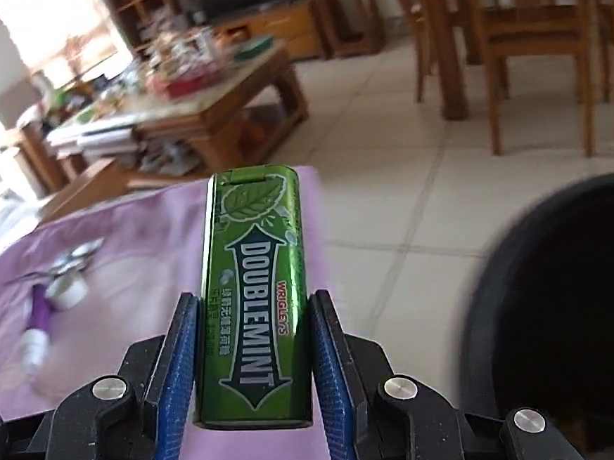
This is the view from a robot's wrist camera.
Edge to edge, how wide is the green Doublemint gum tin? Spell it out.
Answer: Three centimetres.
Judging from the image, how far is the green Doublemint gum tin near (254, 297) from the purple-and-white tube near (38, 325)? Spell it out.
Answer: Thirty-three centimetres.
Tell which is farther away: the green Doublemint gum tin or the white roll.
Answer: The white roll.
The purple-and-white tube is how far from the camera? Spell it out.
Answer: Thirty-seven centimetres.
